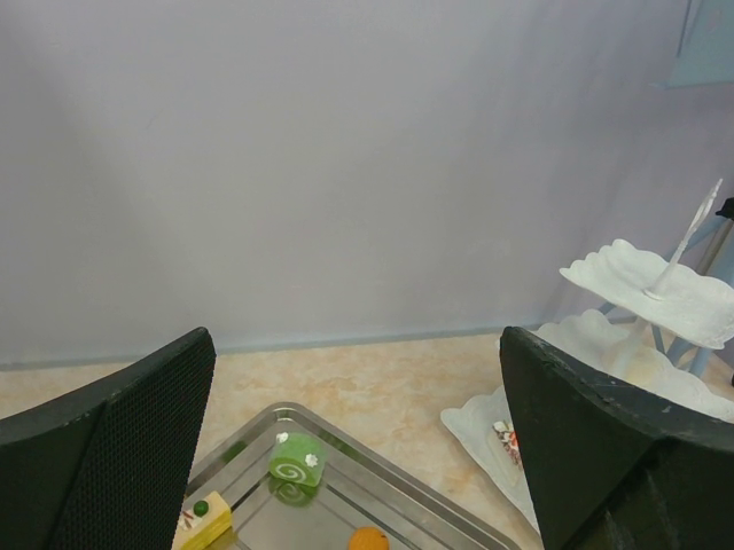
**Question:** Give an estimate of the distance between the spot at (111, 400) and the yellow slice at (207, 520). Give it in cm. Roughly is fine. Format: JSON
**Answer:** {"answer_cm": 45}

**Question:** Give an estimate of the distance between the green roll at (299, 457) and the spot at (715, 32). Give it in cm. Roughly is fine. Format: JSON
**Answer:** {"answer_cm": 59}

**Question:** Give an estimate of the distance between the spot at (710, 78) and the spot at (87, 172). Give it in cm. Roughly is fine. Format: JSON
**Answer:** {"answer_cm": 68}

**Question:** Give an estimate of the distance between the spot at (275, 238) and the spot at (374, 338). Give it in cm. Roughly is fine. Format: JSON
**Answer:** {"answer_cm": 24}

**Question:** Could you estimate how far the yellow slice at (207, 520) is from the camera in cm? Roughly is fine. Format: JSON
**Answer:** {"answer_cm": 47}

